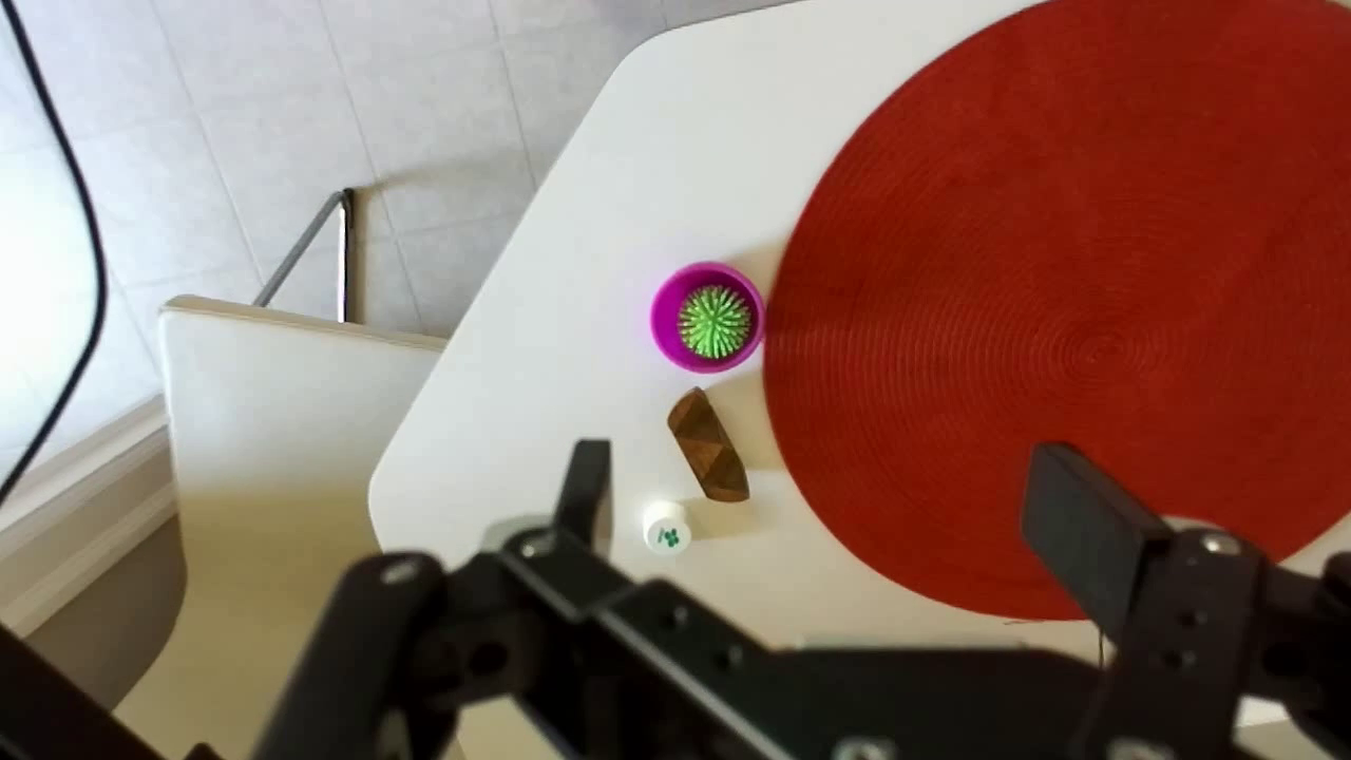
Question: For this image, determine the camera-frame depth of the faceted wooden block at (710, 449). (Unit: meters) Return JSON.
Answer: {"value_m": 0.436}

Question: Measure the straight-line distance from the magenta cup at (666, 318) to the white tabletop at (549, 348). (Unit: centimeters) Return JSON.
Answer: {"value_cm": 8.0}

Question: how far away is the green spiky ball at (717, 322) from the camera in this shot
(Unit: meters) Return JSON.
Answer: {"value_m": 0.397}

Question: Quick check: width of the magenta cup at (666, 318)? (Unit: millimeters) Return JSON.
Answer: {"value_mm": 58}

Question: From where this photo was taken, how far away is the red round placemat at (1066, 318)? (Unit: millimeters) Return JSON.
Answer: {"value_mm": 420}

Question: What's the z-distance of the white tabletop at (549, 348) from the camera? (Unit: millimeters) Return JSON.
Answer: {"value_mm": 442}

